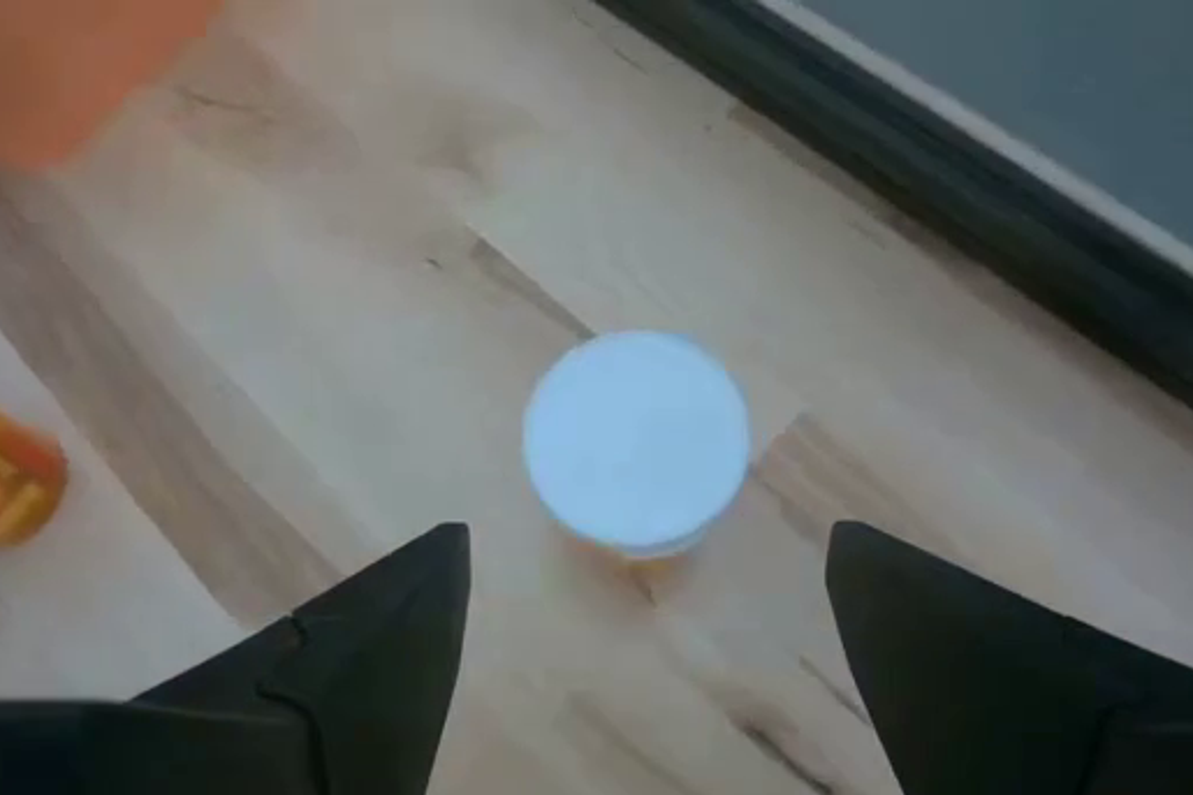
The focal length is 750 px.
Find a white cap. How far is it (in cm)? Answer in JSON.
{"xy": [635, 441], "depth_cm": 14.9}
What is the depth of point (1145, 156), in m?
0.232
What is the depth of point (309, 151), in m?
0.262
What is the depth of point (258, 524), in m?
0.218
